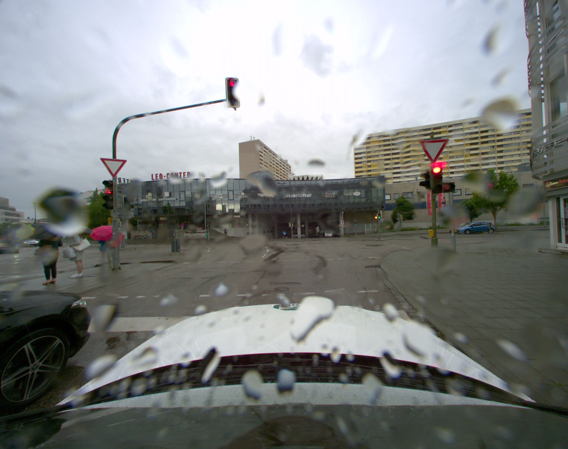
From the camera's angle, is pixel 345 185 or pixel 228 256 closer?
pixel 228 256

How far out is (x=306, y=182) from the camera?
1872 inches

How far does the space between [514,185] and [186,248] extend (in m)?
43.1

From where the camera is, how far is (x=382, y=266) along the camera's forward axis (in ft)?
24.0

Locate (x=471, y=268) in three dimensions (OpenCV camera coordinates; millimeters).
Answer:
(5617, 1363, 6524)

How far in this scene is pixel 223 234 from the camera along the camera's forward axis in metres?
47.4

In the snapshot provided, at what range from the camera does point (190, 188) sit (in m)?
42.6

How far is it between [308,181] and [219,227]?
22615 mm

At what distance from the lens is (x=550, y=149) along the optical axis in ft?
27.4

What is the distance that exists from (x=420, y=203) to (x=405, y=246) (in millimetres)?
43755

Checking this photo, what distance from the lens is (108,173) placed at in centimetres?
779

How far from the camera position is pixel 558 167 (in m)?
8.77

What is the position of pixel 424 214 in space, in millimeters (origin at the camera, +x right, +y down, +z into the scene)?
(31749, -1990, 49383)

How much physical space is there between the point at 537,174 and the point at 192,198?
148 feet

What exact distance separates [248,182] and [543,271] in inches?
1688

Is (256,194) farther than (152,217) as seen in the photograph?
No

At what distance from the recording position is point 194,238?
42.0m

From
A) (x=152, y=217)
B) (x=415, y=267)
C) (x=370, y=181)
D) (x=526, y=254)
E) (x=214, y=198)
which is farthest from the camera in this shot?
(x=152, y=217)

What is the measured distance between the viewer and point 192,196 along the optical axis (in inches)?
1681

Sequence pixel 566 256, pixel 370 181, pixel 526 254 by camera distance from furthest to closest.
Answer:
pixel 370 181 > pixel 526 254 > pixel 566 256

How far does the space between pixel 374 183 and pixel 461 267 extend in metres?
42.6

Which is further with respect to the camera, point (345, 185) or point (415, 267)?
point (345, 185)

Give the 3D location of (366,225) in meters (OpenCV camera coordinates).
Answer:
(18.33, 0.54, 49.35)
